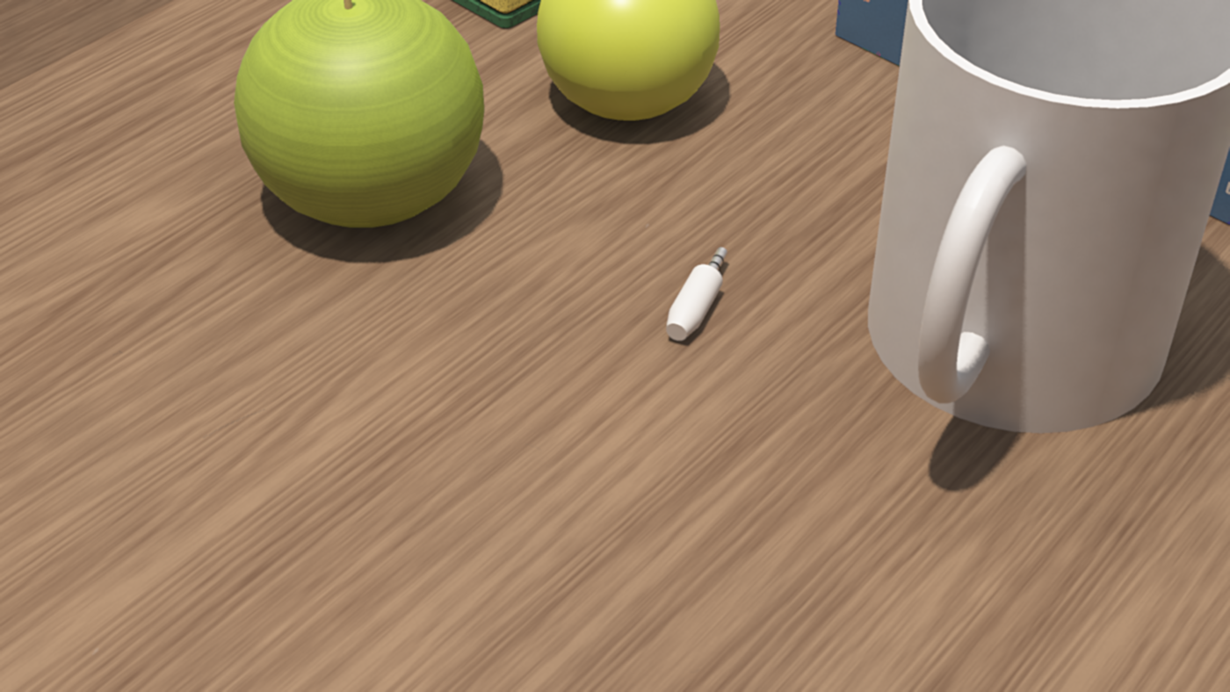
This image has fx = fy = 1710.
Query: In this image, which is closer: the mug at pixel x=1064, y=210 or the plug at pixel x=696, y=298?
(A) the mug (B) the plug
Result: (A)
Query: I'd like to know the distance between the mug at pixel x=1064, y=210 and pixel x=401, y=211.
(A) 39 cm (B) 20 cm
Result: (B)
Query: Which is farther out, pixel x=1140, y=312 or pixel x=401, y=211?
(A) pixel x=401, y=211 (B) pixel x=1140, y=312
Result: (A)
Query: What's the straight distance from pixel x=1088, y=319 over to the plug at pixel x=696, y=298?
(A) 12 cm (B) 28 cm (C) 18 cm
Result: (A)
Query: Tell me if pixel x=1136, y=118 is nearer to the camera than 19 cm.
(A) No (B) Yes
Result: (A)
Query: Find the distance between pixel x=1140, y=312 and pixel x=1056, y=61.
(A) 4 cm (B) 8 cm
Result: (B)
